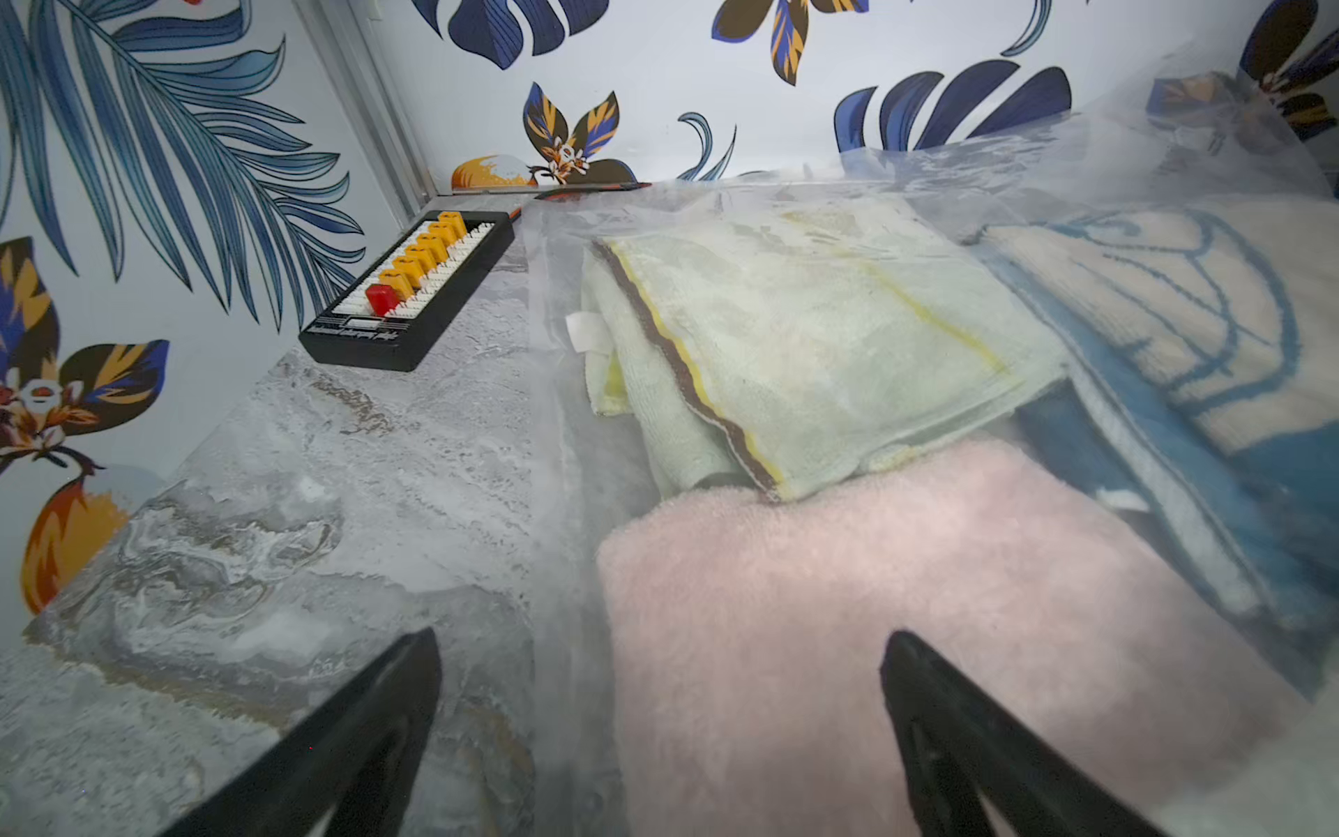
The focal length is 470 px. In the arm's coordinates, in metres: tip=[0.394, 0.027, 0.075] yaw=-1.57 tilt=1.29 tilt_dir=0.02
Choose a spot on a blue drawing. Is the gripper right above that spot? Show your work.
Blue drawing: at (146, 117)
Where the gripper would land: (676, 751)
Error right in the image ~ -0.278 m
Error up in the image ~ 0.250 m
Image right, in the arm's axes = (cos(yaw), sin(yaw)) = (cos(-1.57), sin(-1.57)) = (0.001, -1.000)
Image up, in the arm's axes = (-sin(yaw), cos(yaw)) = (1.000, 0.001)
Move = error right * image right + error up * image up = -0.278 * (0.001, -1.000) + 0.250 * (1.000, 0.001) = (0.250, 0.278) m
Target = tip + move = (0.394, 0.027) + (0.250, 0.278) = (0.644, 0.305) m
Distance to move = sqrt(0.250**2 + 0.278**2) = 0.374 m
Lined up (within 0.02 m)? 0.374 >= 0.02, so no
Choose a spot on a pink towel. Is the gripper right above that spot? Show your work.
Pink towel: at (1048, 568)
Where the gripper would land: (676, 751)
Error right in the image ~ 0.113 m
Error up in the image ~ 0.034 m
Image right, in the arm's axes = (cos(yaw), sin(yaw)) = (cos(-1.57), sin(-1.57)) = (0.001, -1.000)
Image up, in the arm's axes = (-sin(yaw), cos(yaw)) = (1.000, 0.001)
Move = error right * image right + error up * image up = 0.113 * (0.001, -1.000) + 0.034 * (1.000, 0.001) = (0.034, -0.113) m
Target = tip + move = (0.394, 0.027) + (0.034, -0.113) = (0.428, -0.086) m
Distance to move = sqrt(0.034**2 + (-0.113)**2) = 0.118 m
Lined up (within 0.02 m)? 0.118 >= 0.02, so no
